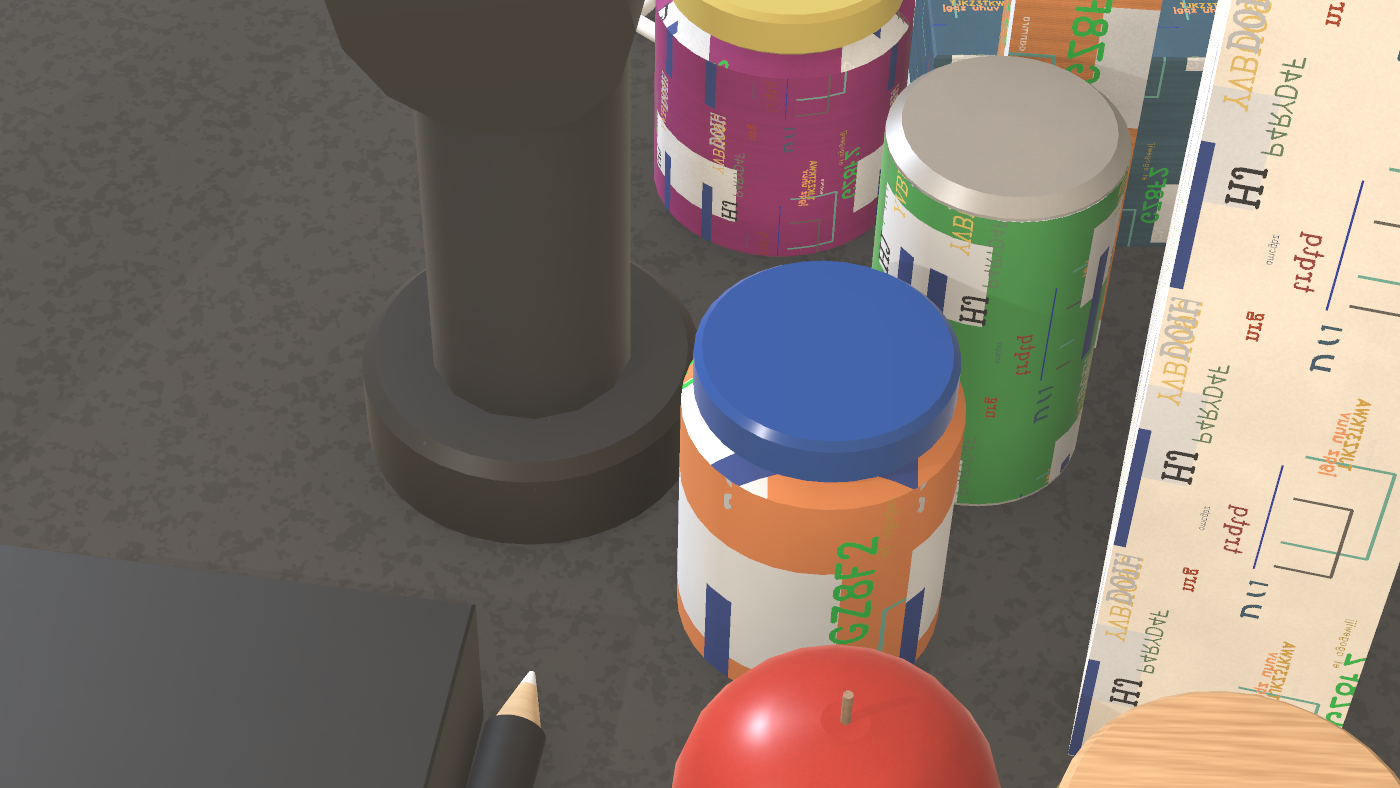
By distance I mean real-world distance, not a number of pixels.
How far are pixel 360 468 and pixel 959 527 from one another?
17.8 cm

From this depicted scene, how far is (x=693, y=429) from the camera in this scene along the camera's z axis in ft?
2.110

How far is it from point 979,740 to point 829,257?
9.50 inches

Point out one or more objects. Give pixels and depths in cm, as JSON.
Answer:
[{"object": "can", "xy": [1007, 249], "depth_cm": 66.2}]

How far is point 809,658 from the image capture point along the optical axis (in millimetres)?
615

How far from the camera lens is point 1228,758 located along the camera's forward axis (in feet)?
1.811

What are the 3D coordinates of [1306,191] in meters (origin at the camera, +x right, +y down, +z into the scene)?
(0.126, -0.042, 0.525)

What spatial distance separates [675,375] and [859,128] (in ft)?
0.349

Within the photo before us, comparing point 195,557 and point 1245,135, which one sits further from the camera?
point 195,557

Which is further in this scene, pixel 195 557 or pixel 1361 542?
pixel 195 557

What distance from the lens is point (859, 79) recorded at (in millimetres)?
761

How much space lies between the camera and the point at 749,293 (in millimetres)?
651

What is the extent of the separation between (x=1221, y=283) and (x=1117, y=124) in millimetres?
135

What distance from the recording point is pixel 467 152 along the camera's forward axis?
2.123 feet

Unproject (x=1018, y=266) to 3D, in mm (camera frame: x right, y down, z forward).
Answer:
(84, -34, 667)

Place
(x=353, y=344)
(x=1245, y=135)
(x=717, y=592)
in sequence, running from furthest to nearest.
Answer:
(x=353, y=344) → (x=717, y=592) → (x=1245, y=135)

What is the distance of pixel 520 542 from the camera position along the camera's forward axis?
0.724 meters

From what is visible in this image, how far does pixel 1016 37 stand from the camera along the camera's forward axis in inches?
27.64
